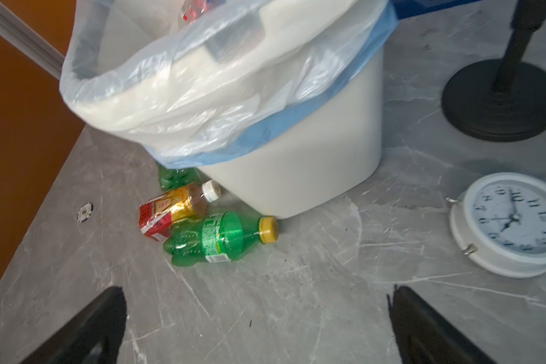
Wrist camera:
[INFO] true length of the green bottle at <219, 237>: 16.2 centimetres
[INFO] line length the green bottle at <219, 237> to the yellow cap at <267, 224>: 6.3 centimetres
